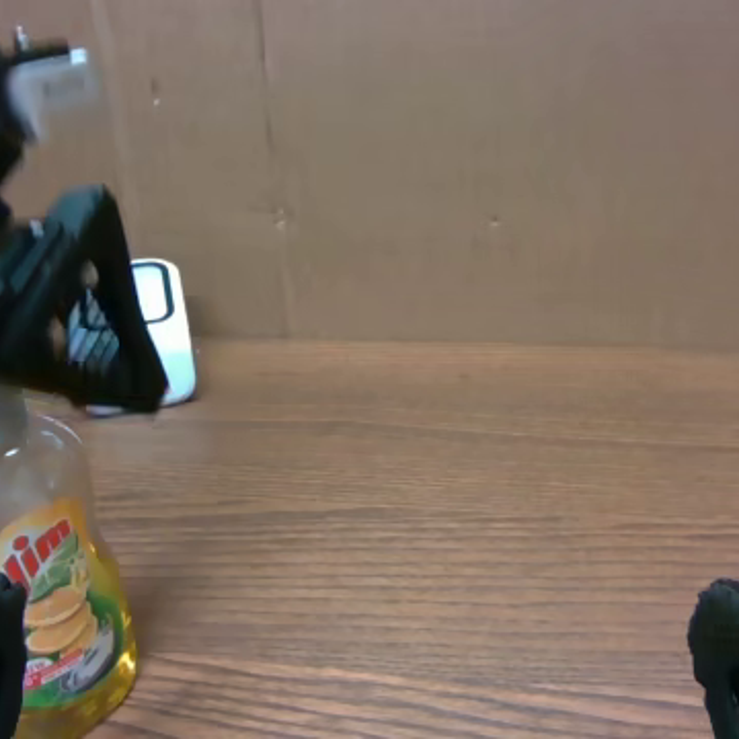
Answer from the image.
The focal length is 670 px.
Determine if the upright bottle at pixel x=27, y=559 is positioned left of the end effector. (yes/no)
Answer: Yes
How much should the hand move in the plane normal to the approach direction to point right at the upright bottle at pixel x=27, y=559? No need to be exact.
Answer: Move the gripper 12 centimeters left and 9 centimeters down.
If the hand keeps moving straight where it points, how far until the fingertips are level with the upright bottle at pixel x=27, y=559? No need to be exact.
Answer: The upright bottle at pixel x=27, y=559 is 11 centimeters ahead.
